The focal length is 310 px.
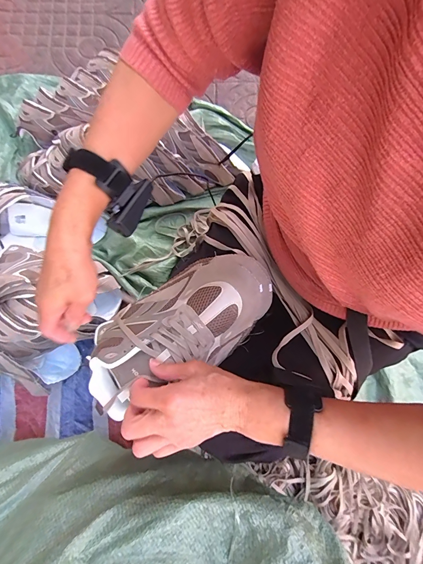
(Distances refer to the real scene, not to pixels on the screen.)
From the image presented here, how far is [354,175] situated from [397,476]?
0.254 meters

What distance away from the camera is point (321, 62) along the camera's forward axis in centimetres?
19.5

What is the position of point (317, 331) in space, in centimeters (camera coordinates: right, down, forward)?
(13.8, 6.5, 40.5)

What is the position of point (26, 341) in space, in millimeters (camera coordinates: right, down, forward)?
(-373, 119, 627)

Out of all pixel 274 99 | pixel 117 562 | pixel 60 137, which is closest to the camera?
pixel 274 99

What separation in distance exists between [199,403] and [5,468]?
0.423 metres

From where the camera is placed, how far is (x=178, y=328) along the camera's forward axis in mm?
388

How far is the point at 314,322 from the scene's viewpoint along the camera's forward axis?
1.342ft

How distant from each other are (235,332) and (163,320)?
0.094 meters

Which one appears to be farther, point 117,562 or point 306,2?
point 117,562

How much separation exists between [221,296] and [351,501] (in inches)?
23.84

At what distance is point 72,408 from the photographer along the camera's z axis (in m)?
0.745

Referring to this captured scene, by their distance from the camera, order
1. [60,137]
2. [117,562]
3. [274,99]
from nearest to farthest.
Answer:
[274,99], [117,562], [60,137]

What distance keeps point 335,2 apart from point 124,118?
203 millimetres

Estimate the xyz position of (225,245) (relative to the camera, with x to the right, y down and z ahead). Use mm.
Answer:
(19, -51, 439)

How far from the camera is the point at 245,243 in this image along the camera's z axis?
43.2cm

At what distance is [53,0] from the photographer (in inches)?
37.78

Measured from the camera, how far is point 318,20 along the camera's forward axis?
0.597 feet

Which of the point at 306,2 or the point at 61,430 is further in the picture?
the point at 61,430

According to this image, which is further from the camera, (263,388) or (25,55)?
(25,55)

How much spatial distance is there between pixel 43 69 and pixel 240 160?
63.7cm

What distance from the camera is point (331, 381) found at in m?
0.392

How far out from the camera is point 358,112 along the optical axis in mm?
194
